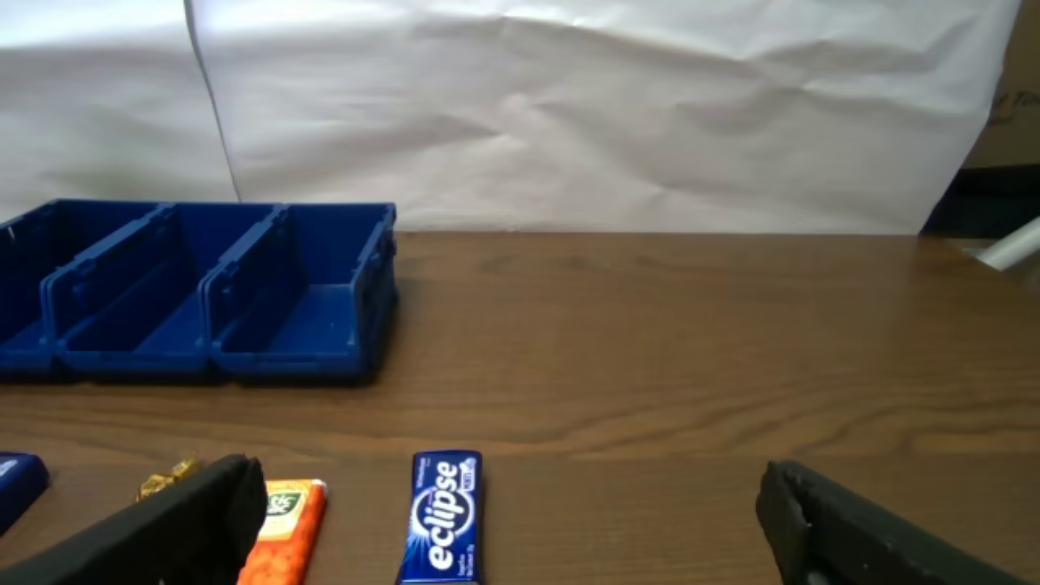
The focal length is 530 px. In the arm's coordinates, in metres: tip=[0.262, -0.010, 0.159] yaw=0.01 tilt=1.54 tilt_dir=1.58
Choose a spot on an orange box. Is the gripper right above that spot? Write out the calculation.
Orange box: pixel (288, 520)
Spot straight below the gripper: below the image
Error right in the image ≈ -0.116 m
Error up in the image ≈ 0.102 m
Image right, in the arm's axes = (cos(yaw), sin(yaw)) = (cos(0.01), sin(0.01)) = (1.000, 0.010)
Image up, in the arm's axes = (-sin(yaw), cos(yaw)) = (-0.010, 1.000)
Move = error right × image right + error up × image up = -0.116 × (1.000, 0.010) + 0.102 × (-0.010, 1.000) = (-0.117, 0.101) m
New position = tip + move = (0.262, -0.010) + (-0.117, 0.101) = (0.145, 0.091) m
Length of the move = √((-0.117)² + 0.101²) = 0.155 m
Lined up (within 0.02 m)? 0.155 ≥ 0.02, so no
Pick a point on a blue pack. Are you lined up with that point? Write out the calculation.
Blue pack: pixel (442, 519)
Spot straight below the gripper: below the image
Error right in the image ≈ -0.037 m
Error up in the image ≈ 0.100 m
Image right, in the arm's axes = (cos(yaw), sin(yaw)) = (cos(0.01), sin(0.01)) = (1.000, 0.010)
Image up, in the arm's axes = (-sin(yaw), cos(yaw)) = (-0.010, 1.000)
Move = error right × image right + error up × image up = -0.037 × (1.000, 0.010) + 0.100 × (-0.010, 1.000) = (-0.038, 0.100) m
New position = tip + move = (0.262, -0.010) + (-0.038, 0.100) = (0.224, 0.090) m
Length of the move = √((-0.038)² + 0.100²) = 0.107 m
Lined up (within 0.02 m)? 0.107 ≥ 0.02, so no
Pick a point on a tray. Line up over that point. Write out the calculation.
Tray: pixel (203, 293)
Spot straight below the gripper: below the image
Error right in the image ≈ -0.209 m
Error up in the image ≈ 0.228 m
Image right, in the arm's axes = (cos(yaw), sin(yaw)) = (cos(0.01), sin(0.01)) = (1.000, 0.010)
Image up, in the arm's axes = (-sin(yaw), cos(yaw)) = (-0.010, 1.000)
Move = error right × image right + error up × image up = -0.209 × (1.000, 0.010) + 0.228 × (-0.010, 1.000) = (-0.211, 0.226) m
New position = tip + move = (0.262, -0.010) + (-0.211, 0.226) = (0.051, 0.216) m
Length of the move = √((-0.211)² + 0.226²) = 0.309 m
Lined up before the move (within 0.02 m)? 0.309 ≥ 0.02, so no
